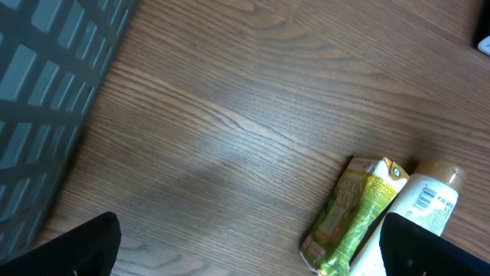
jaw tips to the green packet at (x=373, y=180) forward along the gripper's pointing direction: 13.0 centimetres
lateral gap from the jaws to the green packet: 12.5 centimetres right
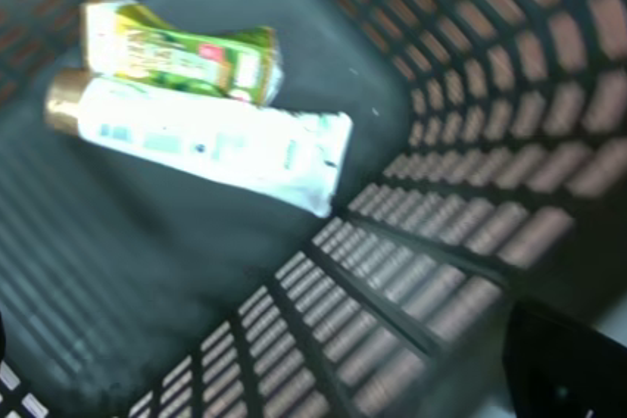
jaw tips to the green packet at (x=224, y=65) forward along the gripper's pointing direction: 24.1 centimetres
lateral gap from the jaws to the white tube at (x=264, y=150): 1.4 centimetres right
